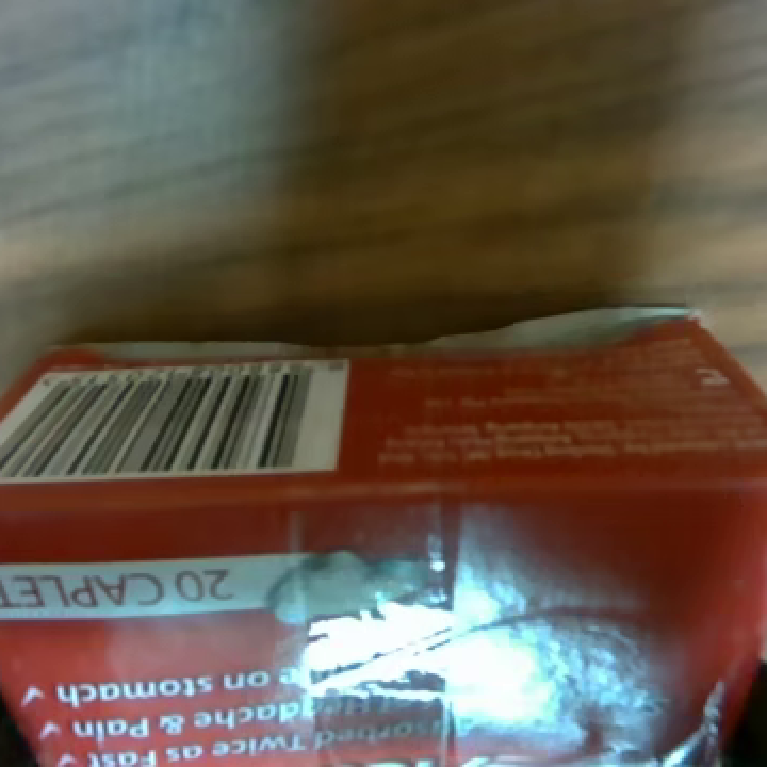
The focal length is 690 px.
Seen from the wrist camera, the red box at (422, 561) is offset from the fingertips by 0.5 cm to the right.
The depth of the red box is 5.7 cm.
